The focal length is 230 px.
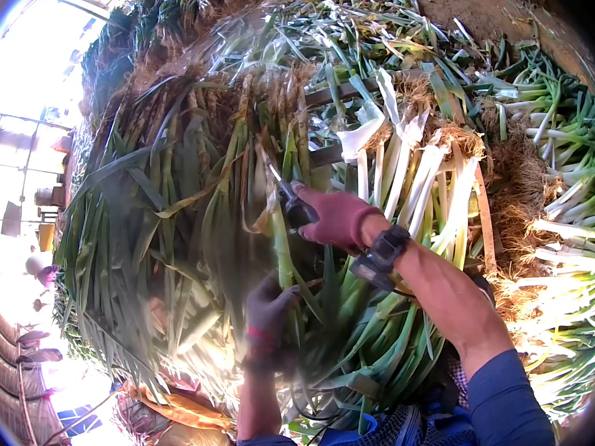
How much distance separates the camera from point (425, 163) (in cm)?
39.5

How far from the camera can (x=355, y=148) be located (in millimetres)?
434

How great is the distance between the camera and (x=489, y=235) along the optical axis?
1.191 ft

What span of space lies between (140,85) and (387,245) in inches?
98.48

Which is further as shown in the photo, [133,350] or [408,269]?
[133,350]

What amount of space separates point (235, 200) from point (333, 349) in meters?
0.36

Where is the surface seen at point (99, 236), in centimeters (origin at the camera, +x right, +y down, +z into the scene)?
(-44.8, 2.8, 36.9)

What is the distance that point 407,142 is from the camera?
40.3cm

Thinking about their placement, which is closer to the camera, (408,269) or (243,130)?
(408,269)

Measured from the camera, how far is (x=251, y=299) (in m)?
0.35

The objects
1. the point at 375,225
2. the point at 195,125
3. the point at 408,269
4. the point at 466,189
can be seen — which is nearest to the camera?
the point at 408,269

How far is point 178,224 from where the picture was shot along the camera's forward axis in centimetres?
46.3

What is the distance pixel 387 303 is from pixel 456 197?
25.7 cm

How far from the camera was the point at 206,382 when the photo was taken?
18.77 inches

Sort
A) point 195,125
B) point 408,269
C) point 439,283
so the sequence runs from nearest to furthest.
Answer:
1. point 439,283
2. point 408,269
3. point 195,125

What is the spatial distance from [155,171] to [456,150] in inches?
26.45

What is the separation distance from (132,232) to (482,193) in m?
0.78

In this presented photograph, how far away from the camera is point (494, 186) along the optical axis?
1.677 feet

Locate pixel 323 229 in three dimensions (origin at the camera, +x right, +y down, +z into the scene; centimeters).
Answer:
(3.6, 0.9, 32.0)

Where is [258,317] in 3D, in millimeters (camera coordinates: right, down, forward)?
(-59, 145, 325)

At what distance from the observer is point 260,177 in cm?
45.8

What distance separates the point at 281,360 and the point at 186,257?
29.6 cm
